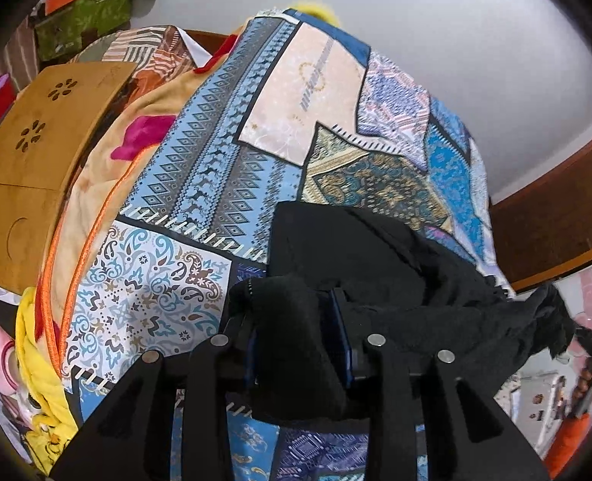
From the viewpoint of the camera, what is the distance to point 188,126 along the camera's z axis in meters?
0.239

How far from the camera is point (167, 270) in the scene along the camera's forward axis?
172 mm

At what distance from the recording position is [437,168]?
0.420 m

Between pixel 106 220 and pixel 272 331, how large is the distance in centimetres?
19.4

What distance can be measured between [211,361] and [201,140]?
0.817 feet

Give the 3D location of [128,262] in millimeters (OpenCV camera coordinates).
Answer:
(-139, 18, 158)

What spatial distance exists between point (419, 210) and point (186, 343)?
307 millimetres

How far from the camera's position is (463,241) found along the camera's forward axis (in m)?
0.317

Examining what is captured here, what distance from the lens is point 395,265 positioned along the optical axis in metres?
0.211

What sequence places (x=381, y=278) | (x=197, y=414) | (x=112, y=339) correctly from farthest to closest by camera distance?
(x=381, y=278) → (x=112, y=339) → (x=197, y=414)

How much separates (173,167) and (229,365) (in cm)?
21.7

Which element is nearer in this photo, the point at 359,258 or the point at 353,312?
the point at 353,312

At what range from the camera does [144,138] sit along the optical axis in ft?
0.784

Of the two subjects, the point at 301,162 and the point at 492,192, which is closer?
the point at 301,162

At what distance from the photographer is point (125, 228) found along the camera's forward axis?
0.558ft

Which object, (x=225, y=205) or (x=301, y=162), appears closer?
(x=225, y=205)

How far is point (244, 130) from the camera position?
261 millimetres

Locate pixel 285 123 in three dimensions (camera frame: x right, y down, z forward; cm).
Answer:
(-1.4, -15.2, 27.7)

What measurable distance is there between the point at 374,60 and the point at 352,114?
0.215 m

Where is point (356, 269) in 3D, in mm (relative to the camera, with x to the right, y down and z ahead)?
(54, 26, 202)

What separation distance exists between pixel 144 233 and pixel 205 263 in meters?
0.063

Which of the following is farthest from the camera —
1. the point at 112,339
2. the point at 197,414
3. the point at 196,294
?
the point at 196,294

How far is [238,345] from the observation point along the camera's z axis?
76 millimetres
